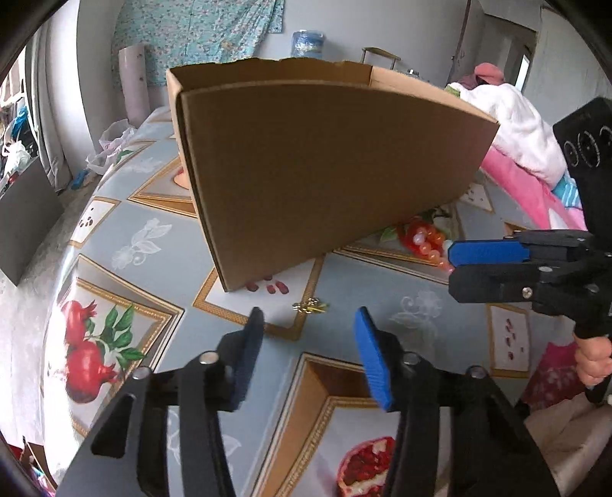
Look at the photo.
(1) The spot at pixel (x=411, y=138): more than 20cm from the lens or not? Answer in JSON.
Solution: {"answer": false}
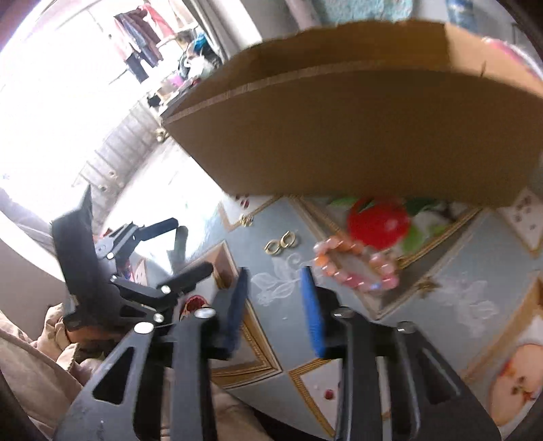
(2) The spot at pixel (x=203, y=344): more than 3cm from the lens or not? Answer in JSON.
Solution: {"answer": true}
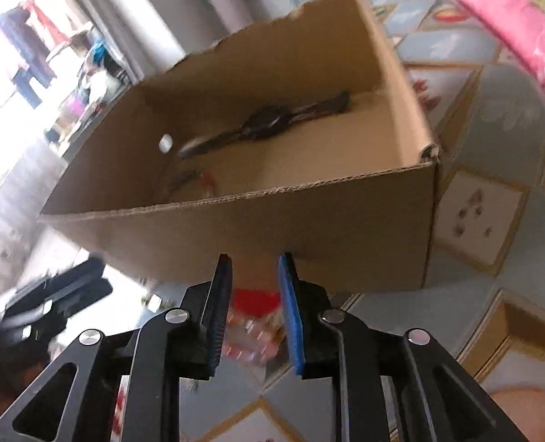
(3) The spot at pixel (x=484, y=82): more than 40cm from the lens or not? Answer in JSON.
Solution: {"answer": false}
